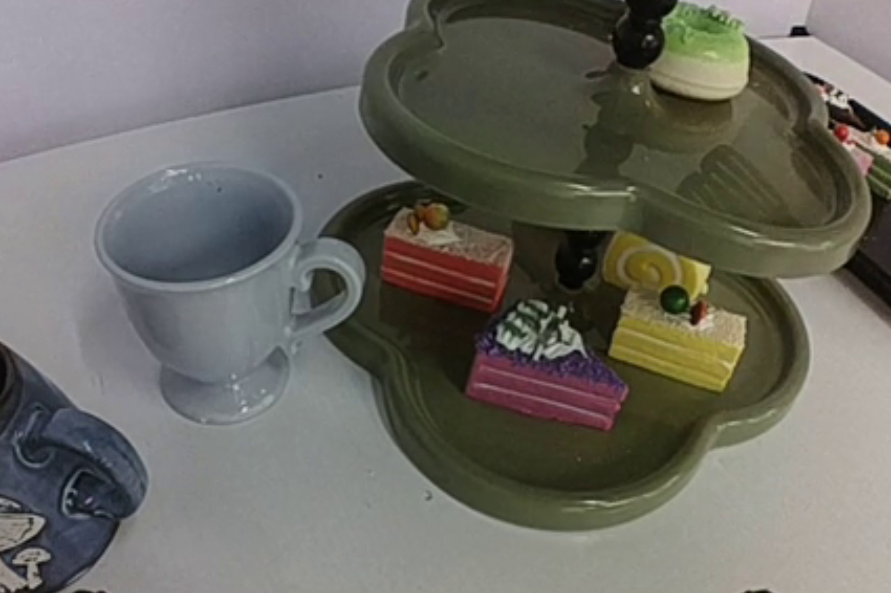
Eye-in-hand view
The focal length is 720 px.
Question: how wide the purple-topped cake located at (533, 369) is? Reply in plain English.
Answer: About 0.071 meters across.

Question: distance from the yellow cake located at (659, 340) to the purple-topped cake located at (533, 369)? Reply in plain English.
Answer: Best guess: 0.073 meters.

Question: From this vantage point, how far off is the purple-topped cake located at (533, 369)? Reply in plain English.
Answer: The depth is 0.319 meters.

